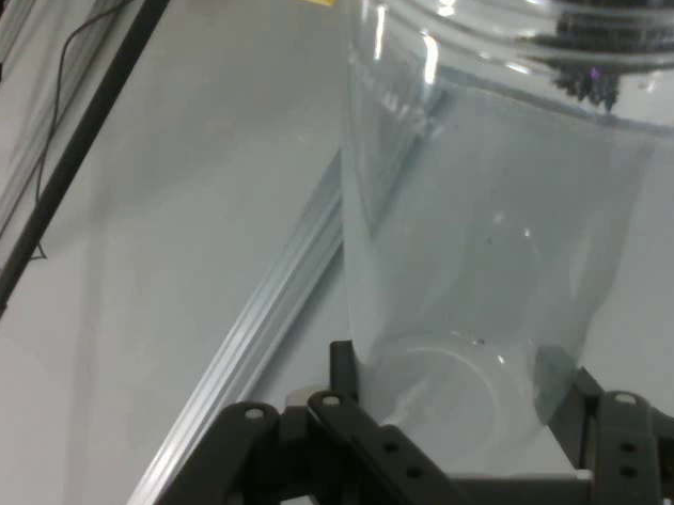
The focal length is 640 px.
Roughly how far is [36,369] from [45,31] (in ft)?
2.419

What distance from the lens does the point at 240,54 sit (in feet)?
4.140

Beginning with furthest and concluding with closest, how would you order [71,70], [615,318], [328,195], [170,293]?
[71,70] → [170,293] → [328,195] → [615,318]

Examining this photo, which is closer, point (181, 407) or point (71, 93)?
point (181, 407)

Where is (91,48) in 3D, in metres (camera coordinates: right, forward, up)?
(-0.514, 1.367, 0.428)

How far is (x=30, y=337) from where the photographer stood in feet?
4.426

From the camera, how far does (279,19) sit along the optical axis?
1235mm

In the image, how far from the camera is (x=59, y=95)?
4.539 ft

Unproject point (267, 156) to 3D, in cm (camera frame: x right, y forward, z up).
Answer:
(-12.6, 117.2, 17.5)

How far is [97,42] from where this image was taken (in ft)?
4.472

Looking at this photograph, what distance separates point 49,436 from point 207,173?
596 mm

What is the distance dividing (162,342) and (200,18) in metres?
0.665

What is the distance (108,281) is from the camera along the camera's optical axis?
1285 millimetres

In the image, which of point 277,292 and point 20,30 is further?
point 20,30

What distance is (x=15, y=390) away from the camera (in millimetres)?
1335

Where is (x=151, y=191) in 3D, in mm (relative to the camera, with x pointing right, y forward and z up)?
(-369, 1290, 121)

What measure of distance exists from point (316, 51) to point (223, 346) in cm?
55.1

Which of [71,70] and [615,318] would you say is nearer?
[615,318]

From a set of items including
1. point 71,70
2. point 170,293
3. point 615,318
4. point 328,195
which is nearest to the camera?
point 615,318

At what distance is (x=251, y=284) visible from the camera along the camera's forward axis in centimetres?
111.6

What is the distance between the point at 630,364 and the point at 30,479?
112.9cm

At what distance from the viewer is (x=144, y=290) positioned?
4.049 ft

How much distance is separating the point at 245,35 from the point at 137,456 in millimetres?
814
